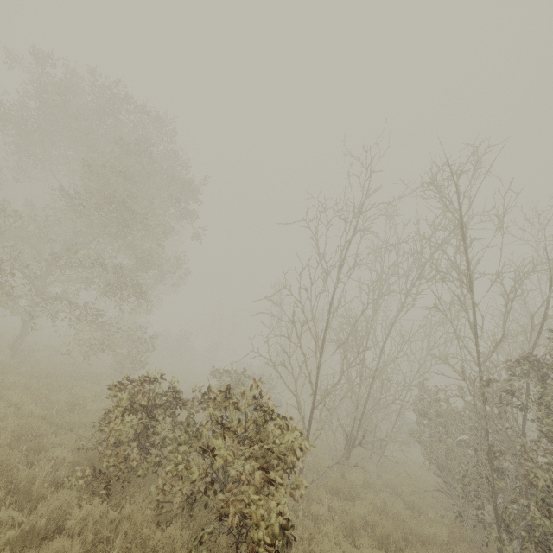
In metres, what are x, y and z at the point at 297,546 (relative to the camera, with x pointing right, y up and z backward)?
(0.39, -5.00, -5.12)

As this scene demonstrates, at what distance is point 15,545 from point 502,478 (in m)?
10.8

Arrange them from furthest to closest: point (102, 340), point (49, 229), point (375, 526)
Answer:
1. point (49, 229)
2. point (102, 340)
3. point (375, 526)

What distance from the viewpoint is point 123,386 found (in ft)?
18.7

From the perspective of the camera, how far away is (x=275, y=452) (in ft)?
14.5

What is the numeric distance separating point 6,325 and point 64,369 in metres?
11.4

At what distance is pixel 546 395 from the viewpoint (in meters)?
6.35

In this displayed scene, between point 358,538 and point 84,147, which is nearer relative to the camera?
point 358,538

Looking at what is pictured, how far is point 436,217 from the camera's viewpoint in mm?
8000

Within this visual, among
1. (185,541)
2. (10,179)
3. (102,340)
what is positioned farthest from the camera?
(10,179)

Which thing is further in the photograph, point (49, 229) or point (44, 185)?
point (44, 185)

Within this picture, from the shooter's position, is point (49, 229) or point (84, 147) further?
point (49, 229)

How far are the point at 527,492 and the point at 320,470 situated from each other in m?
5.43

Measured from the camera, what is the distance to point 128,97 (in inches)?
604

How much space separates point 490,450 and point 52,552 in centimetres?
864

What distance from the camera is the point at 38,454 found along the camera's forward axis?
5.89 meters

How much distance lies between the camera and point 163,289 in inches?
1203

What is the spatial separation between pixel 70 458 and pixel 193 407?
257cm

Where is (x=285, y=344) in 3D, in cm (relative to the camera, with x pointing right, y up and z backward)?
(78, -586, -2391)

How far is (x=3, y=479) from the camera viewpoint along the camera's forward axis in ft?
15.0

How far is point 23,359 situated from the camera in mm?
13047

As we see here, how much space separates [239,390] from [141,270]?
362 inches
